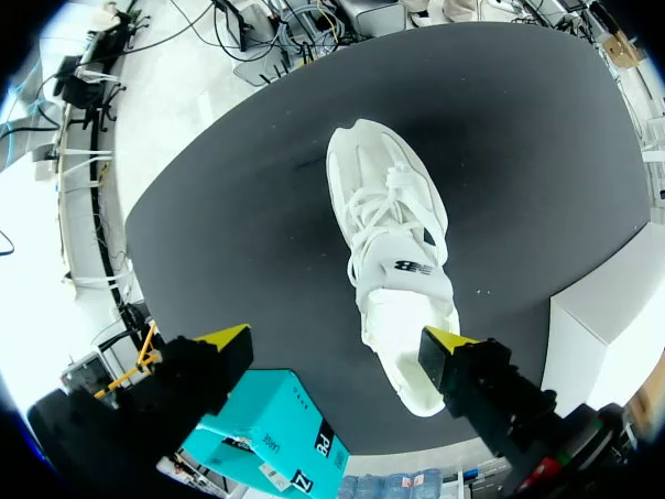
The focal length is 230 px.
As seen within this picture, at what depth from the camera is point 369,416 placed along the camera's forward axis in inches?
12.78

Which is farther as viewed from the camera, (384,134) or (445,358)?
(384,134)

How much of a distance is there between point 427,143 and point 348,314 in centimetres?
22.8

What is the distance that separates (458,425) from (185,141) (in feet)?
6.055

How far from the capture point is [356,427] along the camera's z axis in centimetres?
33.9

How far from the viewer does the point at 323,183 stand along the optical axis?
0.263m

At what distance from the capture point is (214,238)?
32.6 cm

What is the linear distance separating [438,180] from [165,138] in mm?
1867

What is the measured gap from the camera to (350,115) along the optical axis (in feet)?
0.778

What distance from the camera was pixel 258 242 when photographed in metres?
0.304

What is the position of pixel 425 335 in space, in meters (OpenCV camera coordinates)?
(0.043, 0.040, 0.096)

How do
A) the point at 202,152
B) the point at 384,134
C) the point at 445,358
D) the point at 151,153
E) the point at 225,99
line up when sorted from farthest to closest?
the point at 151,153
the point at 225,99
the point at 202,152
the point at 384,134
the point at 445,358

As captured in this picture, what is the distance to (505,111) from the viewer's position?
183 millimetres

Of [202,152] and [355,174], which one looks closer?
[355,174]

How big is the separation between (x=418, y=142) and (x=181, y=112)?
68.24 inches

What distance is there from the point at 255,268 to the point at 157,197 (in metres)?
0.271

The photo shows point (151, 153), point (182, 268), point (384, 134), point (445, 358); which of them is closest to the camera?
point (445, 358)

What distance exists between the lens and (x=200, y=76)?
1077 millimetres

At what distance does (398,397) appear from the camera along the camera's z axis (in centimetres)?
30.1

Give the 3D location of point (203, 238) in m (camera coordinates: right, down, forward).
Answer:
(-0.208, -0.017, 0.333)

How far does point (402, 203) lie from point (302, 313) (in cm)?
21.2

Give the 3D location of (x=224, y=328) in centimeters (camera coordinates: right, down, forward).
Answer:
(-19.2, 14.0, 36.2)
